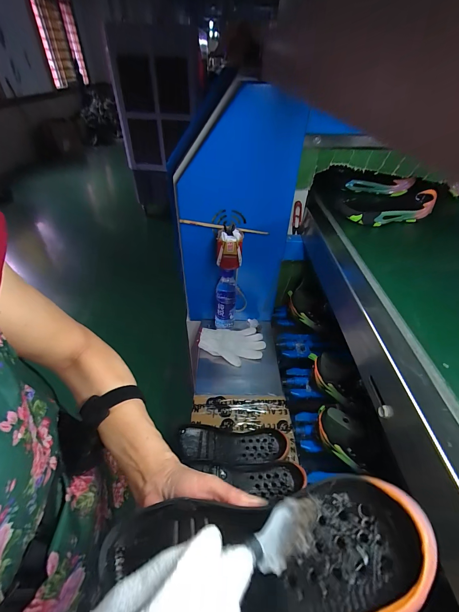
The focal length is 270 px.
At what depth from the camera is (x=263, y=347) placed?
83.1 centimetres

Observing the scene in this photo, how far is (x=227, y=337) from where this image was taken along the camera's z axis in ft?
2.771

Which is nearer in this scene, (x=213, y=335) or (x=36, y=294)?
(x=36, y=294)

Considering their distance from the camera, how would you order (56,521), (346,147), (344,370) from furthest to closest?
(344,370), (346,147), (56,521)

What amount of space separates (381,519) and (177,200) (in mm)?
717

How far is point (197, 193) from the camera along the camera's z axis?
68.1 cm

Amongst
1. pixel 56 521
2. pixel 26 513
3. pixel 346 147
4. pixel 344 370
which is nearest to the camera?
pixel 26 513

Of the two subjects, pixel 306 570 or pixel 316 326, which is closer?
pixel 306 570

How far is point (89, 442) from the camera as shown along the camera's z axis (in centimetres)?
34.5

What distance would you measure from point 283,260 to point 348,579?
2.125ft

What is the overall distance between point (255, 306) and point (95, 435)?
2.128 ft

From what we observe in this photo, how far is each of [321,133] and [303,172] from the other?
0.090 m

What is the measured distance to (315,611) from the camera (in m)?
0.181

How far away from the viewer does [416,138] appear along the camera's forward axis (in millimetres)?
599

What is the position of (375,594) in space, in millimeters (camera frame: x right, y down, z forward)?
(94, 187, 177)

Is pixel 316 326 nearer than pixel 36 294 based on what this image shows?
No

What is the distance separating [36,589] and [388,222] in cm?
80.8

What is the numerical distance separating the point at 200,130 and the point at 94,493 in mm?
699

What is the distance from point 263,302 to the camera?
90.8 cm

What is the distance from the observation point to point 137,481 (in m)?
0.294

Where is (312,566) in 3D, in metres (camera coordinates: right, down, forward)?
(0.060, 0.189, 0.198)

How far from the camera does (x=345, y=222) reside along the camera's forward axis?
64.7cm

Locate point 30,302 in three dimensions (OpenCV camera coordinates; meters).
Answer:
(-0.206, -0.003, 0.283)
